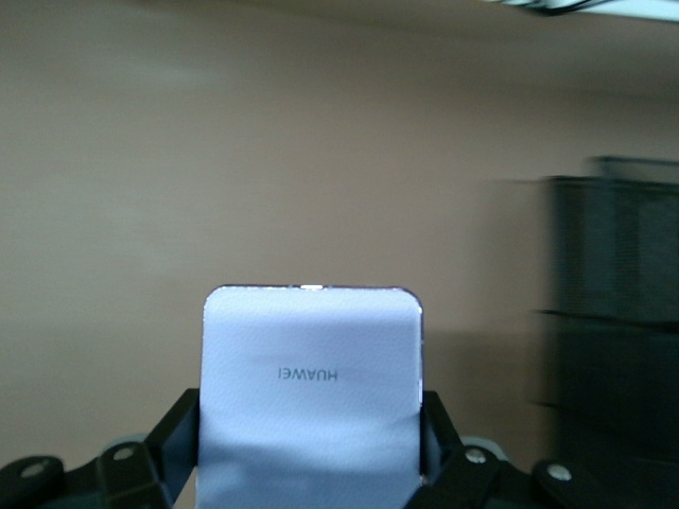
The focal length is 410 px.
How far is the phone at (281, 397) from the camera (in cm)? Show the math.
Actual span ≈ 7.4 cm
Endpoints: (201, 397), (421, 397)
Span in pixels = 421 - 201 = 220 px
Distance = focal length · actual span / span in pixels = 410 · 7.4 / 220 = 13.8 cm
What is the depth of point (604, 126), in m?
0.425
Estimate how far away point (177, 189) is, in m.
0.369
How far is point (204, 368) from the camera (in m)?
0.142
